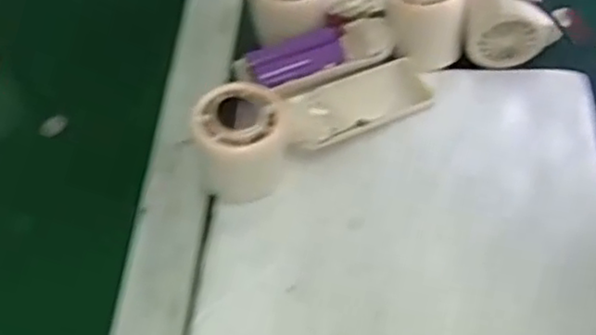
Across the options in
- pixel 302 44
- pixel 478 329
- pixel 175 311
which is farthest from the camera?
pixel 302 44

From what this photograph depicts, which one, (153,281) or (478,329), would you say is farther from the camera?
(153,281)

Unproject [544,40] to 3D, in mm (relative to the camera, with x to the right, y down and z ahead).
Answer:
(177, -91, 475)

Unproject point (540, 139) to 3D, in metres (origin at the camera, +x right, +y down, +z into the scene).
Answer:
(0.165, -0.019, 0.446)

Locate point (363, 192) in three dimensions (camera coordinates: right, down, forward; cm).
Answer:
(4.3, 1.7, 43.3)

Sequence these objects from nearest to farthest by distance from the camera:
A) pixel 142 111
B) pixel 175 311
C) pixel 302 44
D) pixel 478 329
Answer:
pixel 478 329
pixel 175 311
pixel 302 44
pixel 142 111

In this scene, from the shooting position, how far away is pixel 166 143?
19.57 inches

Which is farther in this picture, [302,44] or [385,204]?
[302,44]

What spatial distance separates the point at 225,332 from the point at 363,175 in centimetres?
13.1

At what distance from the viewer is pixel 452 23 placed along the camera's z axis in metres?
0.47

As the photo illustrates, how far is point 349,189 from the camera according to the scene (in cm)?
43.4

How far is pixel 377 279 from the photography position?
40.4 cm

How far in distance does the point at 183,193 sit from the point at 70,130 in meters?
0.19

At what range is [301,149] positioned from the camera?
0.45 meters

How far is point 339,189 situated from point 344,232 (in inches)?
1.18

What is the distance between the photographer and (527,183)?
430 mm

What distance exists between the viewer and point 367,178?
438 millimetres

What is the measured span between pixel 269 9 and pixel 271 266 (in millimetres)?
185

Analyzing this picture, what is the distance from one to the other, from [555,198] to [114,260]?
0.40 metres

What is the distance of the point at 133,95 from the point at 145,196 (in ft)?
0.55

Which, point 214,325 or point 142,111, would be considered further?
point 142,111

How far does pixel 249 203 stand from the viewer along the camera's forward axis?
1.445 feet

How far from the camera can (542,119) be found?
0.46 meters
